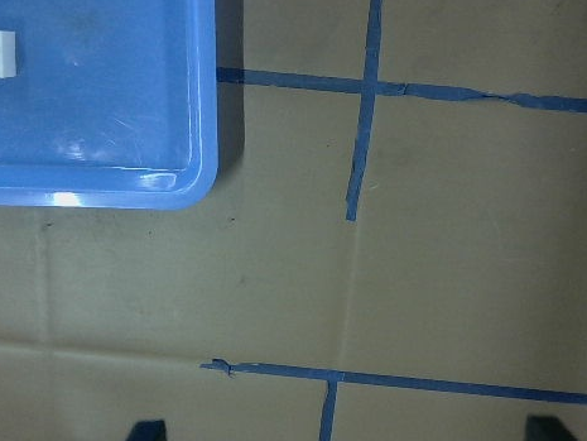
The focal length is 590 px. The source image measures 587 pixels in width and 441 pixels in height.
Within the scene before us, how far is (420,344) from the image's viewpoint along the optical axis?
484 millimetres

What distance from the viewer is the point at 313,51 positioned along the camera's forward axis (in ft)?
1.375

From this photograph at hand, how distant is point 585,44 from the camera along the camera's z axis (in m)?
0.408

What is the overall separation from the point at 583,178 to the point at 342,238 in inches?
7.29

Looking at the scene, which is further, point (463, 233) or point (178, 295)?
point (178, 295)

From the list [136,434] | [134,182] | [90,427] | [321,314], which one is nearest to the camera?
[136,434]

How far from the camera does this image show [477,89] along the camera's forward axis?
42.1 cm

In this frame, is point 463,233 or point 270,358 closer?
point 463,233

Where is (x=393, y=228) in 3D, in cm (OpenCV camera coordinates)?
(7.7, 0.6, 45.5)

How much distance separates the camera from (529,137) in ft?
1.408

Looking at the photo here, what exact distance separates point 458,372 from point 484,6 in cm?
28.7

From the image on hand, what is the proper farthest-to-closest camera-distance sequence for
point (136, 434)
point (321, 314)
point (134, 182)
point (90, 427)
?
point (90, 427) → point (321, 314) → point (134, 182) → point (136, 434)

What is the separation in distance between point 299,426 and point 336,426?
0.032 metres

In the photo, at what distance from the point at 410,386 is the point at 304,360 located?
92 millimetres

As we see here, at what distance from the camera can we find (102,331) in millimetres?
496

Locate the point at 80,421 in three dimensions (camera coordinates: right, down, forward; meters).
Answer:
(-0.190, 0.179, 0.525)

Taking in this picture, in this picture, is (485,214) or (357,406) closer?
(485,214)

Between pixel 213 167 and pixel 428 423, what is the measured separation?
0.945 ft

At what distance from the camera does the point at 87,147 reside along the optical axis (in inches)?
17.66

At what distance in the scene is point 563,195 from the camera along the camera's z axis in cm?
44.0

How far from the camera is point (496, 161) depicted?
0.435m

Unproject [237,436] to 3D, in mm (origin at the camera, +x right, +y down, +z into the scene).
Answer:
(-49, 191, 520)

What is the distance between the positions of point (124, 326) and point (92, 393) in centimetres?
7.4
